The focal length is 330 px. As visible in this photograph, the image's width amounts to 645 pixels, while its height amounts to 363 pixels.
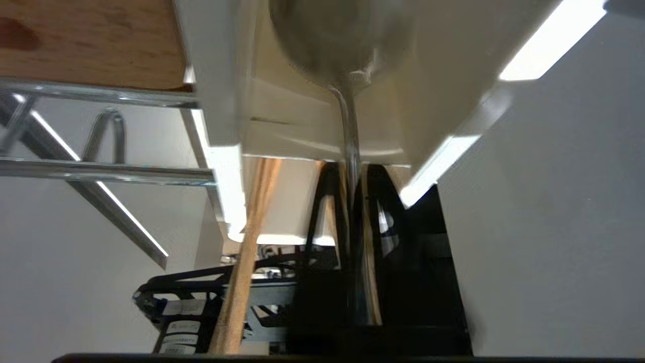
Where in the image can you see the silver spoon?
(347, 121)

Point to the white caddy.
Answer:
(221, 76)

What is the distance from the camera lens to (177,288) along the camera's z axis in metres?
0.432

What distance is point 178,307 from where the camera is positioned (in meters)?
0.427

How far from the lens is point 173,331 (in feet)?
1.345
